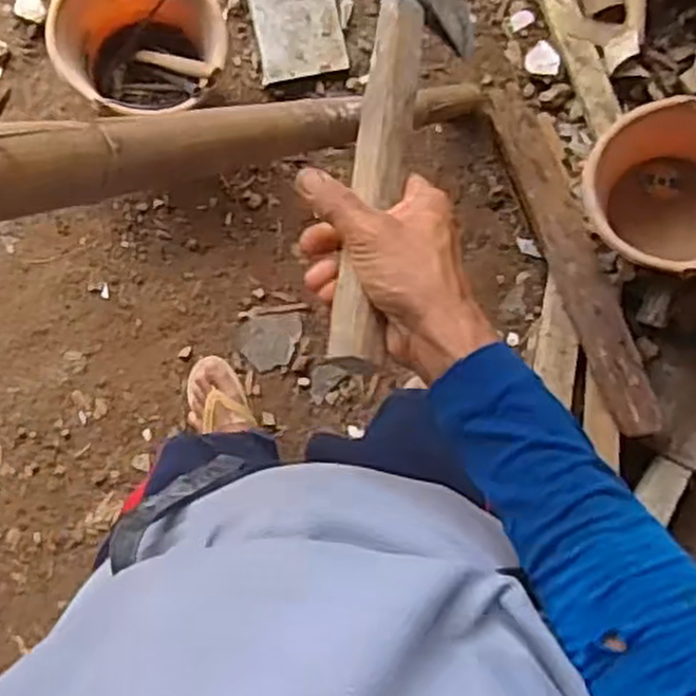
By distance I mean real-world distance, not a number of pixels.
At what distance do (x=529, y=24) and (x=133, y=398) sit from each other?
0.970m

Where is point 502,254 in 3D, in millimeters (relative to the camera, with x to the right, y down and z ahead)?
(260, -171, 1423)

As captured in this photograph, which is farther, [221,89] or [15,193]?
[221,89]

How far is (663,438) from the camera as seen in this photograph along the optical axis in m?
1.415

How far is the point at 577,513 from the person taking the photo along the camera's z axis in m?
0.415

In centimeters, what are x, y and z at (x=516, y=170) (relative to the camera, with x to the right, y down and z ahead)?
(28.1, -30.8, 137.9)

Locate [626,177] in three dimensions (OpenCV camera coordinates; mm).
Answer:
(462, -296, 1402)

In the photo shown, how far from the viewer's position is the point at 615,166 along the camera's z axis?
135.9cm

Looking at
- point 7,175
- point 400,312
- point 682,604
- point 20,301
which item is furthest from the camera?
point 20,301

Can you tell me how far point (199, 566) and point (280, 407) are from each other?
100.7 centimetres

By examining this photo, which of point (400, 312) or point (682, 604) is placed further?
point (400, 312)

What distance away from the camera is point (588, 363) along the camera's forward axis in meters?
1.400

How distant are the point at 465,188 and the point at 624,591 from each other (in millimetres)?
1079

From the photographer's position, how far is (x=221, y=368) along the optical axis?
4.369ft

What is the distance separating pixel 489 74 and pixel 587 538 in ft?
3.851

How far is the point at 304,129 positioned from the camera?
0.684 m

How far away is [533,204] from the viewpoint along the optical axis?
138.4 cm

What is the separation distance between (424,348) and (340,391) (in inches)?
37.27

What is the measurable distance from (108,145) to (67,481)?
1.047 m

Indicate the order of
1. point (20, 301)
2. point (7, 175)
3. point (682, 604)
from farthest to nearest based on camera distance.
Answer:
point (20, 301)
point (682, 604)
point (7, 175)

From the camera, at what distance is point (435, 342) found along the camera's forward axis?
1.447 ft

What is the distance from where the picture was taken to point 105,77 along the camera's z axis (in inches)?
51.23

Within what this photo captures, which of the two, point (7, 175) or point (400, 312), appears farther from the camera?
point (400, 312)
